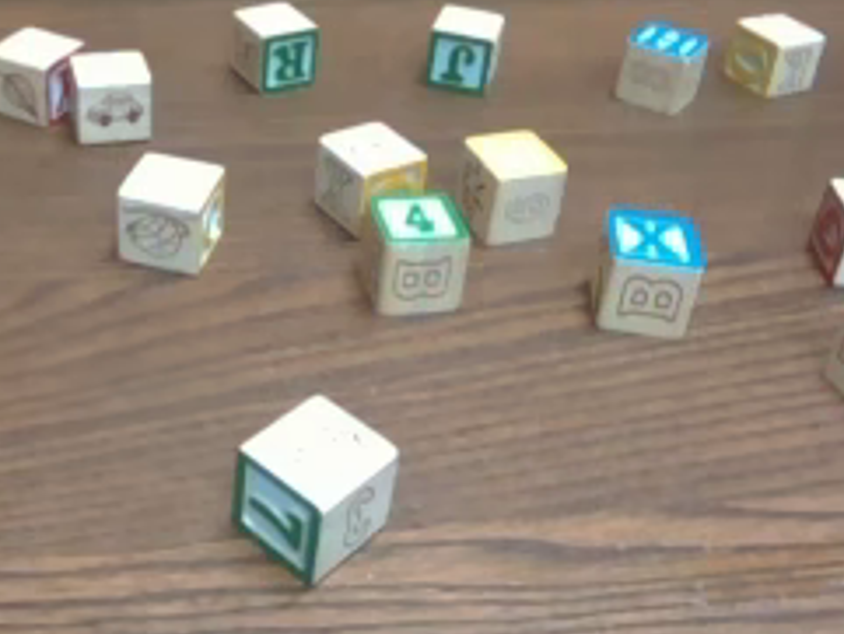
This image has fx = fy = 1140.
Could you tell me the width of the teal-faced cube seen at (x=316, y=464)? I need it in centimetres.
4.2
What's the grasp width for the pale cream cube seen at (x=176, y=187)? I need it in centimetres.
3.6
